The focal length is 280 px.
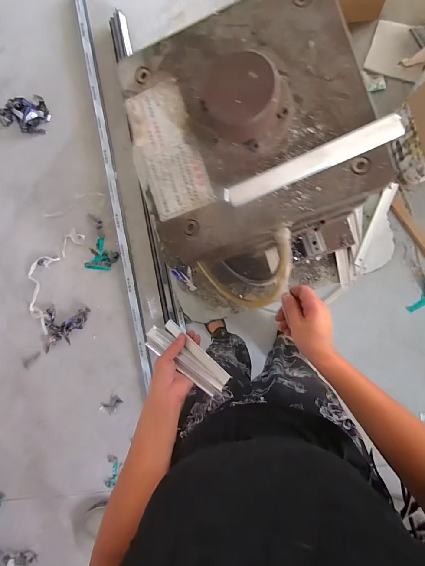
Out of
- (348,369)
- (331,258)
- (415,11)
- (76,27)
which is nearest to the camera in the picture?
(348,369)

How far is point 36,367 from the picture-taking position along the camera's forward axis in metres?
1.678

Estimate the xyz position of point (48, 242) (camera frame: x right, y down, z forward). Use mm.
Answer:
(-957, -239, 1630)

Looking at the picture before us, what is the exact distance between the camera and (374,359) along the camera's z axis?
135.5cm

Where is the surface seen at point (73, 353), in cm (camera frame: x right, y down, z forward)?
(-79.9, 40.6, 160.8)

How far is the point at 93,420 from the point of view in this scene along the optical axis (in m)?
1.596

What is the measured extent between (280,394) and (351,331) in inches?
42.57

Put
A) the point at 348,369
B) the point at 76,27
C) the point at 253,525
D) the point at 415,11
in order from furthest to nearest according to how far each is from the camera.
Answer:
1. the point at 76,27
2. the point at 415,11
3. the point at 348,369
4. the point at 253,525

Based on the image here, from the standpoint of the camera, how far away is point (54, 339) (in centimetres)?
160.8

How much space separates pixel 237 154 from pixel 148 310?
1.291 metres

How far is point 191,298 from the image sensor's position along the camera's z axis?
570mm

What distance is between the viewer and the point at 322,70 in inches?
10.32

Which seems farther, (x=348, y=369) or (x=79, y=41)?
(x=79, y=41)

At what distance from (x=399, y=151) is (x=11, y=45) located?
2.029 metres

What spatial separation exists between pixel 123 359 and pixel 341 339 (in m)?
1.181

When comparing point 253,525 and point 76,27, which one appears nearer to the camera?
point 253,525

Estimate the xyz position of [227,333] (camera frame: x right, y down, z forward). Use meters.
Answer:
(0.069, 0.240, 1.324)

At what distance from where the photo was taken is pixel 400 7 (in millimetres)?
1255

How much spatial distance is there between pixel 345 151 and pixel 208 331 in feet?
4.010

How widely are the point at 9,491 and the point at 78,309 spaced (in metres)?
1.287

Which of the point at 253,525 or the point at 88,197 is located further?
the point at 88,197

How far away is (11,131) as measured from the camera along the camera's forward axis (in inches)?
63.41

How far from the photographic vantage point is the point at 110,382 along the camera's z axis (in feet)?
5.166
